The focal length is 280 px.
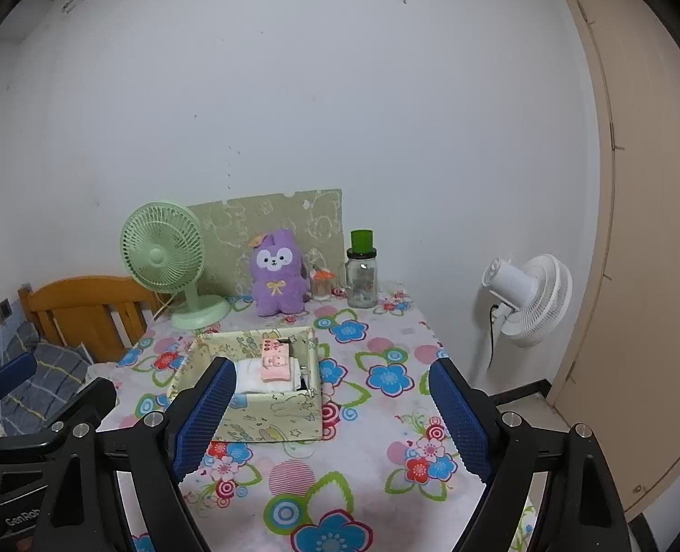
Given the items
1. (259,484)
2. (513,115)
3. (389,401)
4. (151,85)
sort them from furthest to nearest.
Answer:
(513,115) → (151,85) → (389,401) → (259,484)

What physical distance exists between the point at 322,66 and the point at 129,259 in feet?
2.239

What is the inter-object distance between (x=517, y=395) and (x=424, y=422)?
1.179 meters

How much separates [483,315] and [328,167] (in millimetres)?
721

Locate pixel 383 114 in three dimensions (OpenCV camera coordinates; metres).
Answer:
(0.118, -0.433, 0.661)

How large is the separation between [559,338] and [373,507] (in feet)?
4.163

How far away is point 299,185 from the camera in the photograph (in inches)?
28.19

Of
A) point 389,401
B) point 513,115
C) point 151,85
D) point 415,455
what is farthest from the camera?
point 513,115

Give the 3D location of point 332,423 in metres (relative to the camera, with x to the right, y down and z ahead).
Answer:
(-0.010, 0.211, 0.363)

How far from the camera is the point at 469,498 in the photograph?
0.224m

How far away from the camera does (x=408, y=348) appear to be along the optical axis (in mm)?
524

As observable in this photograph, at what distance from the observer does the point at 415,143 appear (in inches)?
27.39

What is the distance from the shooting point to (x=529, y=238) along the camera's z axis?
82.1 centimetres

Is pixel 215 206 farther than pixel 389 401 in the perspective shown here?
Yes

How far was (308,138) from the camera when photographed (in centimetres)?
67.1

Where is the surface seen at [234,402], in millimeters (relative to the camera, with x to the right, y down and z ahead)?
(-123, 148, 289)

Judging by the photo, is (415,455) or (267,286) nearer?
(415,455)

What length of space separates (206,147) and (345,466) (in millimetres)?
782

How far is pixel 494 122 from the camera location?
2.219 feet

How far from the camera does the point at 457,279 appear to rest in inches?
33.50

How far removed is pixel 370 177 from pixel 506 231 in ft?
1.603

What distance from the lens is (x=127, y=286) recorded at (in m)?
0.720

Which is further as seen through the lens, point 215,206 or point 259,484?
point 215,206
